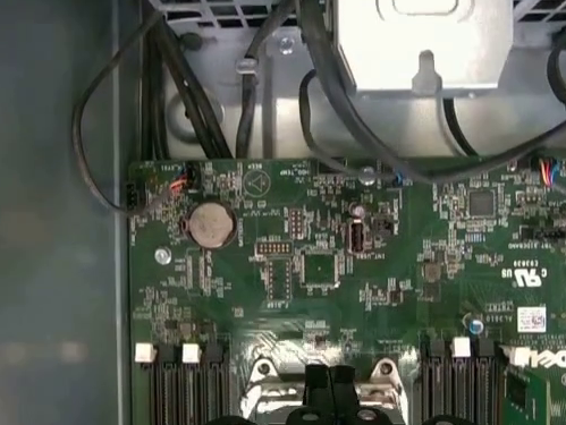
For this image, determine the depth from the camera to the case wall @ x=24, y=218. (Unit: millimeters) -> Roughly 143 mm from the viewpoint.
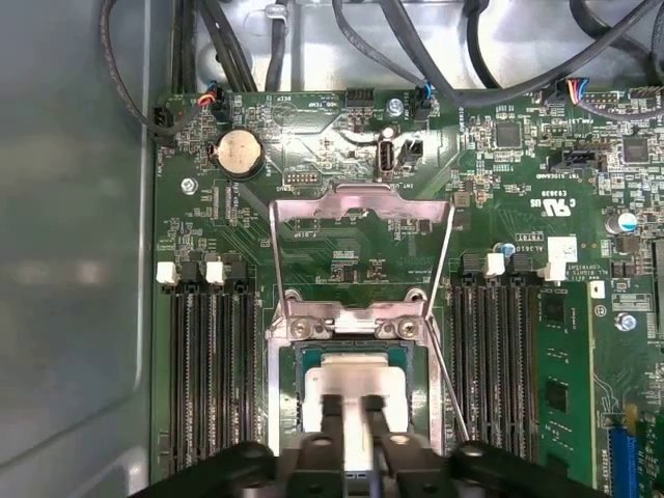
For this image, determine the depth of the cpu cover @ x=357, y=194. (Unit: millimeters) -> Roughly 131 mm from the viewpoint.
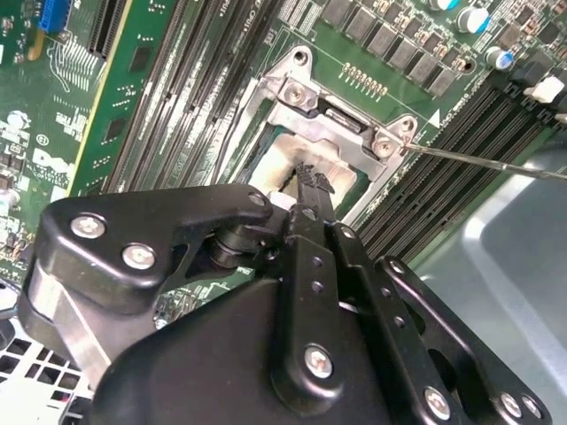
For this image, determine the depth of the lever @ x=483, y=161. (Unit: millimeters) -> Roughly 116 mm from the viewpoint.
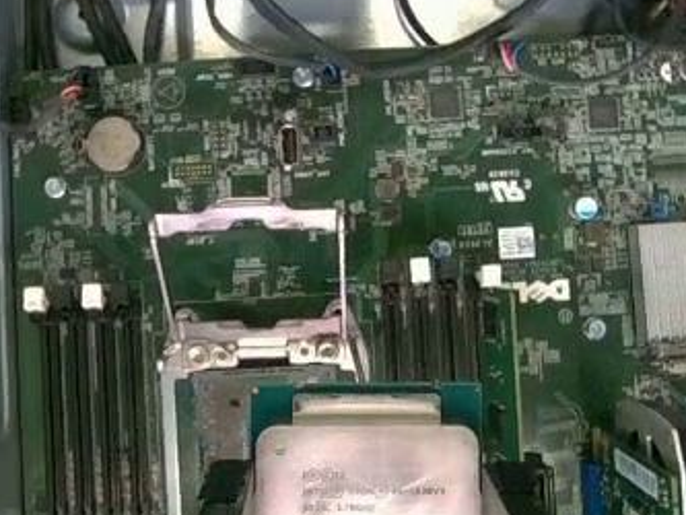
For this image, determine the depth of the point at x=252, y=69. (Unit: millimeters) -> Roughly 294 mm from the viewpoint.
